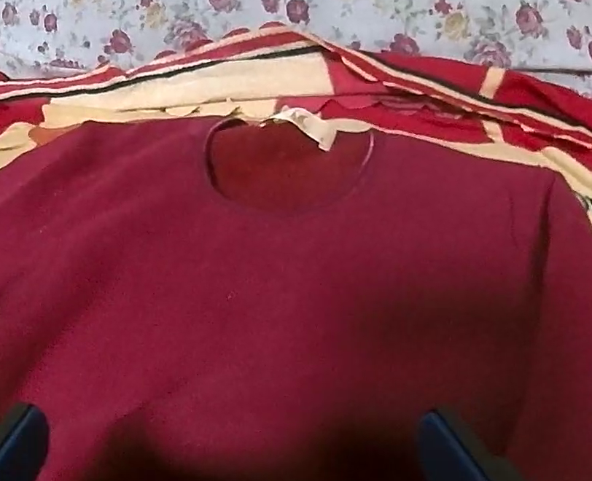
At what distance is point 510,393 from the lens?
0.484 ft

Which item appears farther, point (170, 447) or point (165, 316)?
point (165, 316)

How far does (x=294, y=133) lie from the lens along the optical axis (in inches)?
10.60

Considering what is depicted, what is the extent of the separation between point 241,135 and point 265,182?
4.2 cm

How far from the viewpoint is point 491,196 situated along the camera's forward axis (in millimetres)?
226

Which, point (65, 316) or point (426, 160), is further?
point (426, 160)

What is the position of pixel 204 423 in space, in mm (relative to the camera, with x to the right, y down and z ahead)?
(-31, 63, 143)

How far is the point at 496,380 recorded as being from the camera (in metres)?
0.152

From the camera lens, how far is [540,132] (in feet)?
0.955

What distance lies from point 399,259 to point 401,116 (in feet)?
0.498

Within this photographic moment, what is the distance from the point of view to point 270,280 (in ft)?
0.642

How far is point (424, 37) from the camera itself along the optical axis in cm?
32.1

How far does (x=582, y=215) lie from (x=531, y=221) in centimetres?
2.9

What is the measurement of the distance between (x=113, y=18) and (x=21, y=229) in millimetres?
255

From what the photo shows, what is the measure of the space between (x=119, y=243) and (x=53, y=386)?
0.080 meters

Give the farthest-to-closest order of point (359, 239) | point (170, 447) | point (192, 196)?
point (192, 196) → point (359, 239) → point (170, 447)

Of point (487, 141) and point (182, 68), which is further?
point (182, 68)

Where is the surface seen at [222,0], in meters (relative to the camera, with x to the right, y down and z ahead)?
(-0.056, -0.209, 0.343)

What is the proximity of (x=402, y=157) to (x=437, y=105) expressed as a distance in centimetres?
9.4

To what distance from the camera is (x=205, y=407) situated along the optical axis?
14.8 centimetres

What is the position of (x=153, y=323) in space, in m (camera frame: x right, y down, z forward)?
(-0.059, 0.034, 0.177)

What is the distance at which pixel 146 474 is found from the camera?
0.128 metres

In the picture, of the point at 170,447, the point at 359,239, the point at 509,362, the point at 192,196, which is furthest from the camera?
the point at 192,196
